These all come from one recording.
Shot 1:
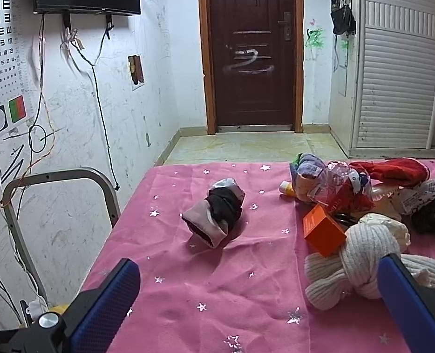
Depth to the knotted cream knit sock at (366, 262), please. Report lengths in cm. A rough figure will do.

18

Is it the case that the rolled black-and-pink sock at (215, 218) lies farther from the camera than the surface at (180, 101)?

no

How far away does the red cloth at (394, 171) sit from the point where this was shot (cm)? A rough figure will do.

25

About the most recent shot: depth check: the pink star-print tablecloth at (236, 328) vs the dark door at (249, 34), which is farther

dark door

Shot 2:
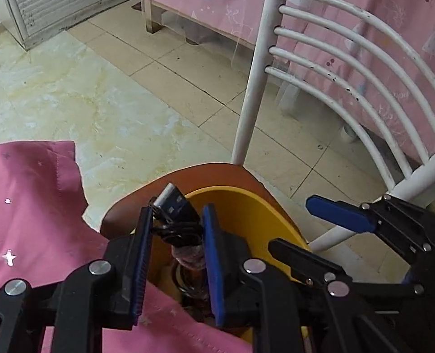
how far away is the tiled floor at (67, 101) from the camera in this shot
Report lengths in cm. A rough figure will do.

121

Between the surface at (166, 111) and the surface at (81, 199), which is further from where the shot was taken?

surface at (166, 111)

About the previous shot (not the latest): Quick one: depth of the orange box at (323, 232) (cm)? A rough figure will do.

20

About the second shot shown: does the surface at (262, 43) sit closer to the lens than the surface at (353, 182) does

yes

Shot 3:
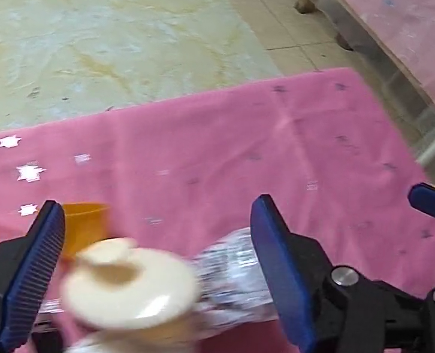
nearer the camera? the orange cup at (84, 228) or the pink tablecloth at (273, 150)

orange cup

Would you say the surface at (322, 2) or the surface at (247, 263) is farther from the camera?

surface at (322, 2)

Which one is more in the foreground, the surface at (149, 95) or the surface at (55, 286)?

surface at (55, 286)

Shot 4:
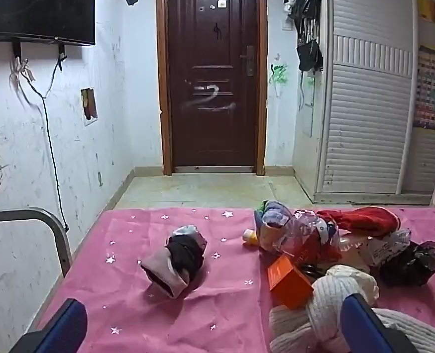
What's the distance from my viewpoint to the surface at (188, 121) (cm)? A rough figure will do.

263

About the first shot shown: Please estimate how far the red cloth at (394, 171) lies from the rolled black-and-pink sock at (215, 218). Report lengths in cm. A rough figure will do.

19

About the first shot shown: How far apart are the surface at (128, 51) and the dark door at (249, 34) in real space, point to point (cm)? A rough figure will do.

121

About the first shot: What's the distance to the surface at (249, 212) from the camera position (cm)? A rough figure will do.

32

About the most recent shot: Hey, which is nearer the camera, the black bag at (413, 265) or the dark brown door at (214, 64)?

black bag

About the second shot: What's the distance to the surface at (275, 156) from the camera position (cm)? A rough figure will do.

117

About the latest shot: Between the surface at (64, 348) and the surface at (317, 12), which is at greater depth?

surface at (317, 12)

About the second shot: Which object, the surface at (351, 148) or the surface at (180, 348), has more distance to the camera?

surface at (351, 148)

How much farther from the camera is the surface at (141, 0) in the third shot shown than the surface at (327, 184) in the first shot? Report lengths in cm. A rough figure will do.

125

